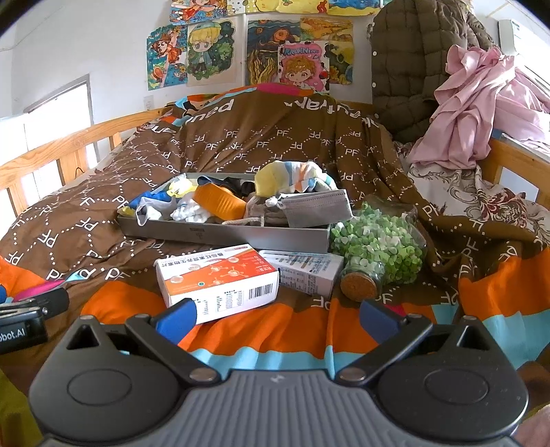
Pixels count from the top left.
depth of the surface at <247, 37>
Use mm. about 965 mm
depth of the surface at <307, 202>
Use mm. about 322 mm
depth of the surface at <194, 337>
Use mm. about 247 mm
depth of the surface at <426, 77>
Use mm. about 597 mm
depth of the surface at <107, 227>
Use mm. about 357 mm
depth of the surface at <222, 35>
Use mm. about 959 mm
